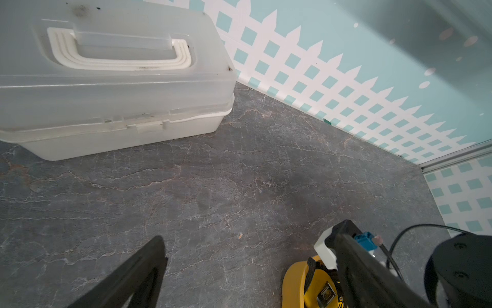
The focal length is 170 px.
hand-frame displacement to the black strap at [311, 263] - Right: 89 mm, down: 155 mm, forward: 85 mm.
